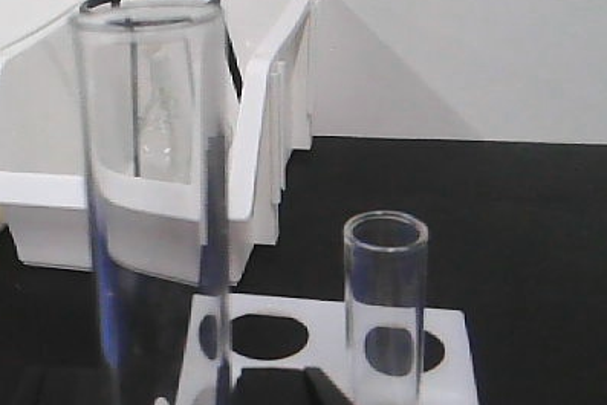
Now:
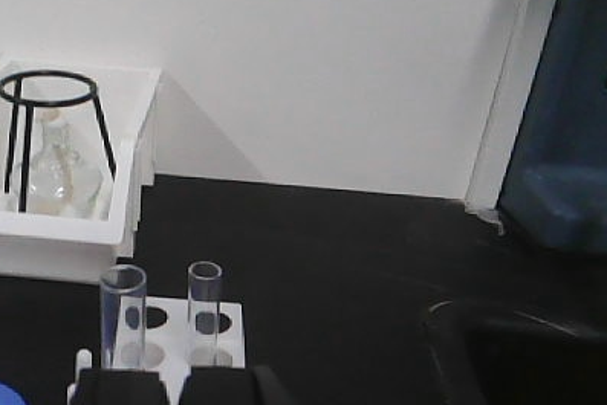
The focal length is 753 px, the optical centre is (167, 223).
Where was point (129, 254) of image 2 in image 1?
[270, 241]
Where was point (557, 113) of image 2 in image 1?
out of view
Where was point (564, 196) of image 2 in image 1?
out of view
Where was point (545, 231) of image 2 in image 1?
out of view
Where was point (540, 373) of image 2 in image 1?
out of view
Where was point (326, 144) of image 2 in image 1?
[575, 76]
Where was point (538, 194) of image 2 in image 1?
out of view
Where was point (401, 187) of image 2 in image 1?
out of view
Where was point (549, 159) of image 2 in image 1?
out of view
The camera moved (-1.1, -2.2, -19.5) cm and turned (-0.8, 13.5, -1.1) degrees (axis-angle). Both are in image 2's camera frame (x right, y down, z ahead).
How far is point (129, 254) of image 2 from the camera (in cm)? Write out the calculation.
In image 1: (270, 241)
Lens distortion: small
Corrected for the turn = (270, 241) rotated by (0.8, -13.5, 1.1) degrees = (91, 231)
Disparity in x = 91 − 129 = -38 px
Pixels from centre = 91 − 167 = -76 px
Depth = (focal length × move right − pixels from centre × move ahead) / disparity = (753 × (-1.1) − (-76) × (-19.5)) / (-38) = (-828.3 − 1482) / (-38) = -2310.3 / (-38) = 60.8 cm
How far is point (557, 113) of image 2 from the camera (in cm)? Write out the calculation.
In image 1: out of view, so can't triangulate
Estimated depth ≈ 66.9 cm
